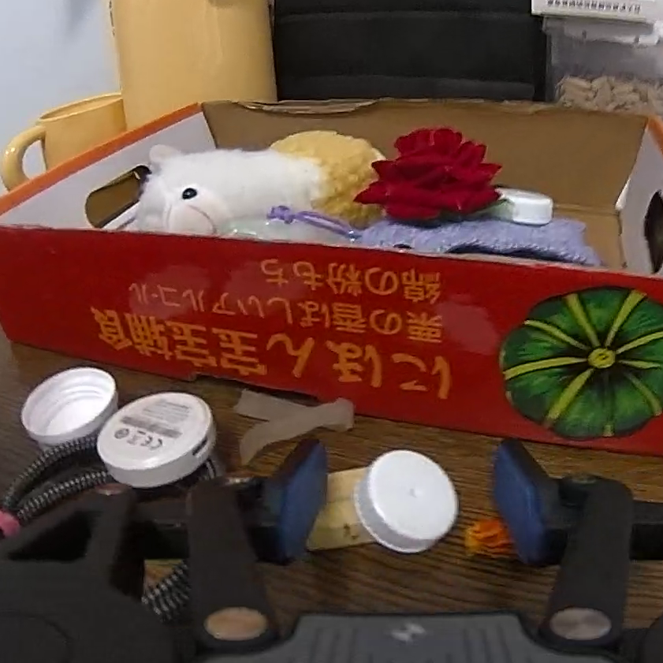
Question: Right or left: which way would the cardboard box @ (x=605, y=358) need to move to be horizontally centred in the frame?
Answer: left

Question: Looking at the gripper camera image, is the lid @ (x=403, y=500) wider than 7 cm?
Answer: no

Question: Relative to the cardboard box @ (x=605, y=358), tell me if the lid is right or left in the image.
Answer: left

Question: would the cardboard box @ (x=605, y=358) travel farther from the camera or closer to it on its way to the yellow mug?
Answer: farther

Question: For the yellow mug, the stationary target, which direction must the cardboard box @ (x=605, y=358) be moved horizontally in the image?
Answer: left

